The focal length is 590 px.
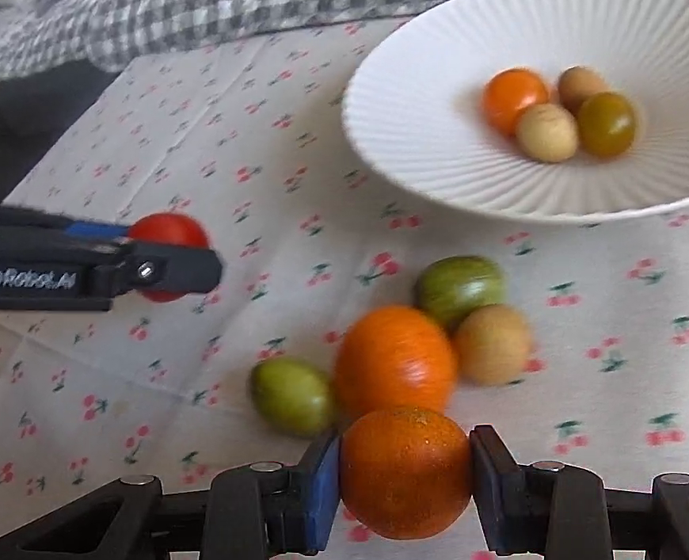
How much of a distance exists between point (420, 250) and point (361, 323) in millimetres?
69

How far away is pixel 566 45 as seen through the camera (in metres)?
0.295

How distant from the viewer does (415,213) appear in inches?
10.57

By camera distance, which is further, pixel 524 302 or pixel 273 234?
pixel 273 234

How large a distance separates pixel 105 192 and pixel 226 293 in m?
0.179

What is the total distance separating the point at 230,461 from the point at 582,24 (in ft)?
0.944

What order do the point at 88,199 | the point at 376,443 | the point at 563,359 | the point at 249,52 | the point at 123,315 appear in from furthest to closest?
the point at 249,52, the point at 88,199, the point at 123,315, the point at 563,359, the point at 376,443

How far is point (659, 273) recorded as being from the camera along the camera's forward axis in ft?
0.667

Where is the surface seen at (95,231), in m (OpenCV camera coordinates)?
(-0.105, -0.021, 0.232)

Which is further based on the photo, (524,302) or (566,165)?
(566,165)

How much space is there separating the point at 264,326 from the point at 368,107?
0.374 ft

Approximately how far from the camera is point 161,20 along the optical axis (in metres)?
0.531

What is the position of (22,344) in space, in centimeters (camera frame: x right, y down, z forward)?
(-19.6, 3.7, 31.8)

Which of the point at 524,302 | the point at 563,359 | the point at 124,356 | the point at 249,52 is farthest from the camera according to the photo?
the point at 249,52

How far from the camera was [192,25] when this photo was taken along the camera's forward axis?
1.676 feet

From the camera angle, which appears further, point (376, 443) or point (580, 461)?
point (580, 461)

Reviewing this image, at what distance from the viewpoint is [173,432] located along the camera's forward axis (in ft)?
0.773

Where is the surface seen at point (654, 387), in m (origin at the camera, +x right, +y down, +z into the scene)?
(0.102, 0.036, 0.174)

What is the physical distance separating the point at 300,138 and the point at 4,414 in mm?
236

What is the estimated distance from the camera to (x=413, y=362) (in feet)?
0.594

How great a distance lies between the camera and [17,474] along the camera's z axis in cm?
25.3

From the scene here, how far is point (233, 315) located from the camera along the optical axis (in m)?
0.267

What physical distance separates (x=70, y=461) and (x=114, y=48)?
48.9cm
